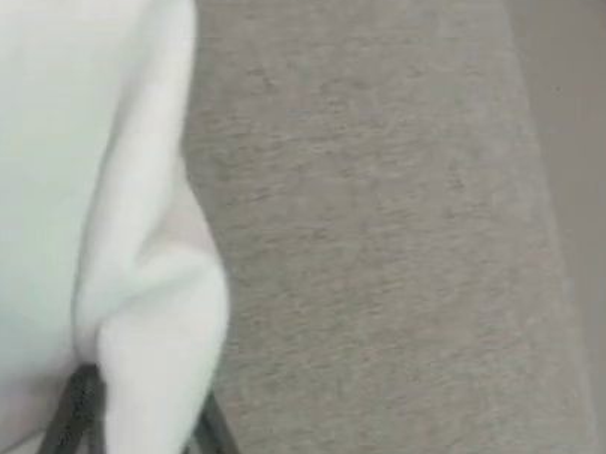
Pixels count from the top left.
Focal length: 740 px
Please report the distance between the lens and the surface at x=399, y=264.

17.2 cm

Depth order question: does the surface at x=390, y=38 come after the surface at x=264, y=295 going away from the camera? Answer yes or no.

Yes

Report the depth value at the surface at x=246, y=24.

16.8 cm

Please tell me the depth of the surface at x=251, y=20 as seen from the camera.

16.8 cm

